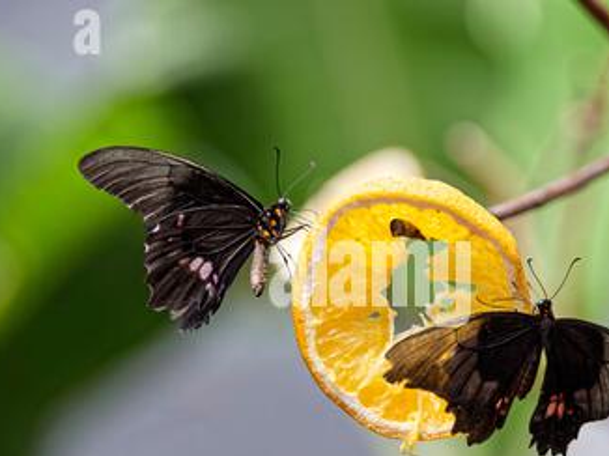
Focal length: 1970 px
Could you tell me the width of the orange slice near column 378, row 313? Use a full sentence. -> The true width of the orange slice near column 378, row 313 is 7.0cm.
